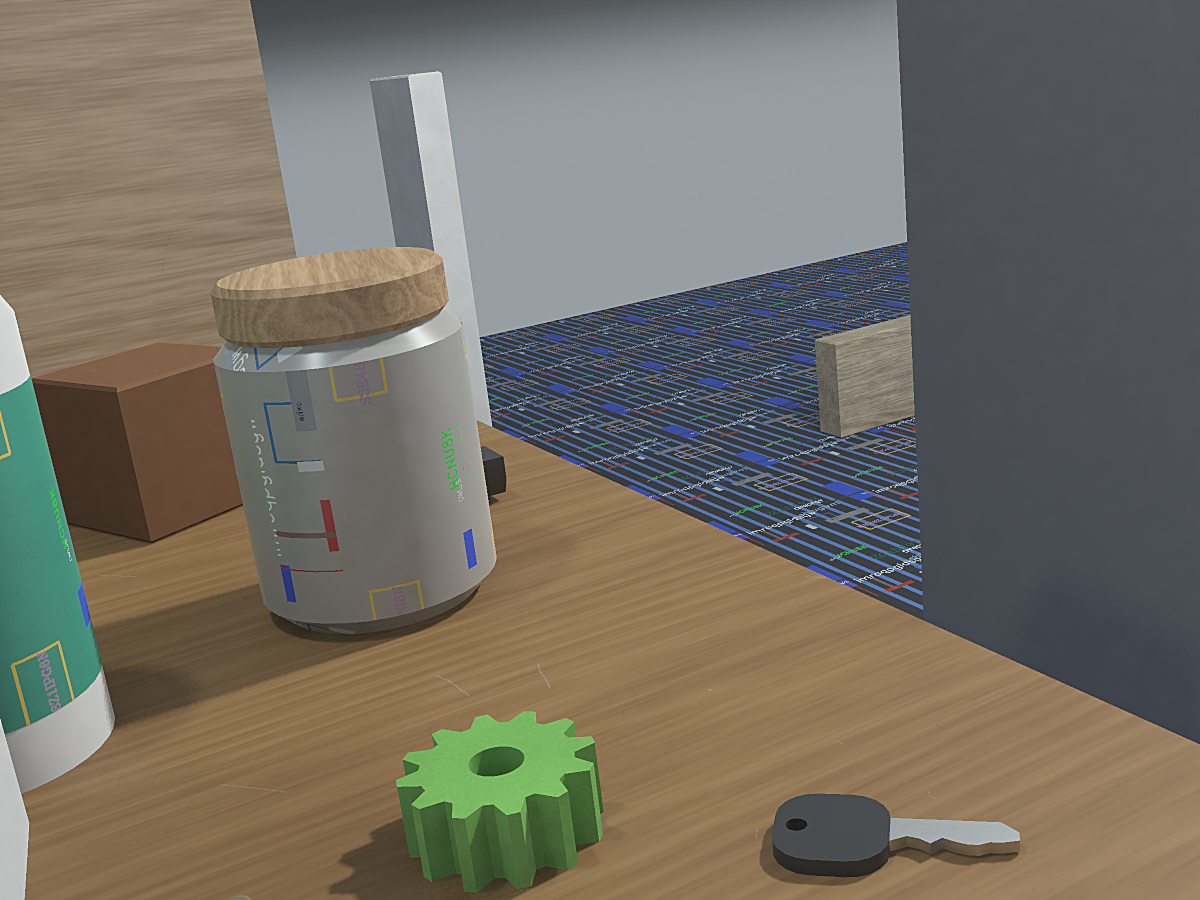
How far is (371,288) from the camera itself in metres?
0.329

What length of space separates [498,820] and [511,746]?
0.021 metres

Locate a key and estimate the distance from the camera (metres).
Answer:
(870,835), 0.237 metres

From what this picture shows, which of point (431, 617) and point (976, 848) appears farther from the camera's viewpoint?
point (431, 617)

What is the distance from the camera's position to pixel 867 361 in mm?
3280

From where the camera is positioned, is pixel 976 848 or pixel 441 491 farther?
pixel 441 491

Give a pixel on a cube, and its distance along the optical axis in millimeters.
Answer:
(140,441), 438 millimeters

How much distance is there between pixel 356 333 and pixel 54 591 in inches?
3.67

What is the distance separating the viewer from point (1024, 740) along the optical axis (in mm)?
268

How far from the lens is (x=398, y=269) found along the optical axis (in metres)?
0.335

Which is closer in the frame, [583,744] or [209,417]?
[583,744]

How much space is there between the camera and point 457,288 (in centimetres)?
253.0

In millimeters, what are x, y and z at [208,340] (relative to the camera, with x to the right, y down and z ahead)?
(-224, -63, 754)

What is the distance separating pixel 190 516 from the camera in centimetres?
45.7

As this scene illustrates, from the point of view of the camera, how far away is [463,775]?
24.9 centimetres

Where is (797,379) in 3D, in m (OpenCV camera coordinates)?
(0.583, -0.208, 3.880)

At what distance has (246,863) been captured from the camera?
257 mm

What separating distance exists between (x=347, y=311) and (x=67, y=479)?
19.3 cm

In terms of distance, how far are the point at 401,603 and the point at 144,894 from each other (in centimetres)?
11.3
